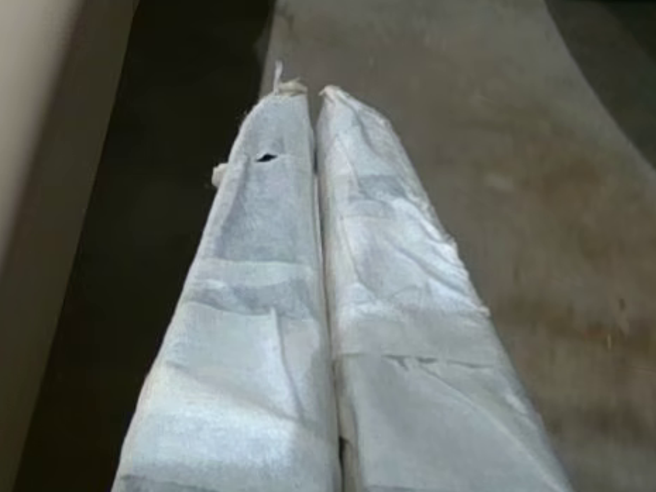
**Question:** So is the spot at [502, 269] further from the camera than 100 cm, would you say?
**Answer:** No

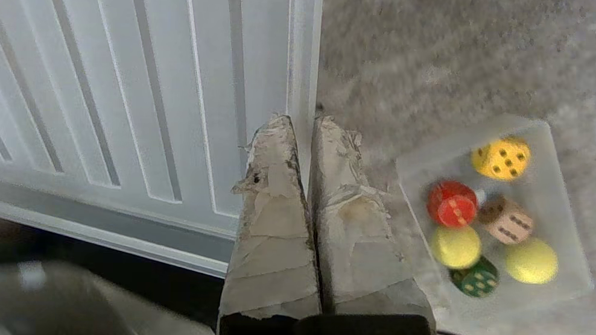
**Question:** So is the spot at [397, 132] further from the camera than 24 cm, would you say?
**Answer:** Yes

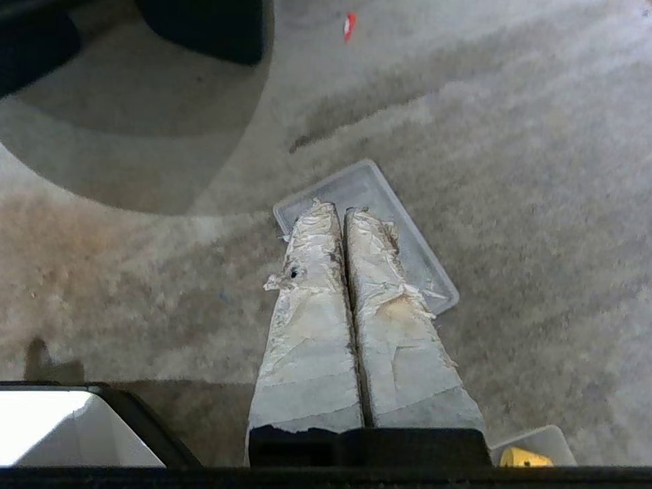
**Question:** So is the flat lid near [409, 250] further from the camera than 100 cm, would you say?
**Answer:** No

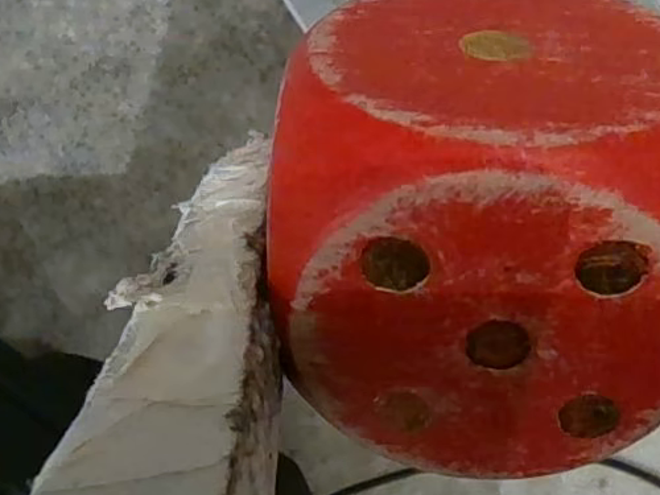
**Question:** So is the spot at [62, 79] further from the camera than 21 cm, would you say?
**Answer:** Yes

